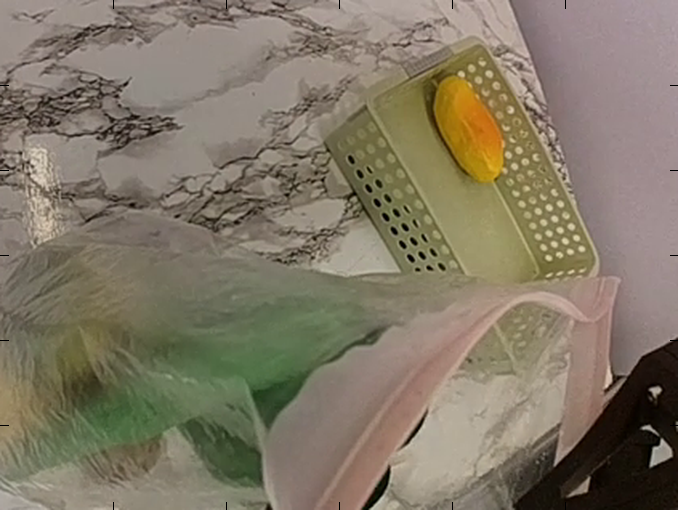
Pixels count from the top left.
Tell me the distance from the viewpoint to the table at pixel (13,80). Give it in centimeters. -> It's roughly 33.9 cm from the lens.
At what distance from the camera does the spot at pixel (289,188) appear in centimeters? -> 45.9 cm or so.
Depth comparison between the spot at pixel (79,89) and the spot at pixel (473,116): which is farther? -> That would be the spot at pixel (473,116).
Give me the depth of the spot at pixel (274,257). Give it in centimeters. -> It's roughly 43.9 cm from the lens.
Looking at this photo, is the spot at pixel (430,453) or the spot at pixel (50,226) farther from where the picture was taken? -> Probably the spot at pixel (430,453).
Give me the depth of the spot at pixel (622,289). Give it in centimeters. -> Roughly 71.7 cm.
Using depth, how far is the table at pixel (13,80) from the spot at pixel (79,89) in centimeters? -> Just about 5.3 cm.
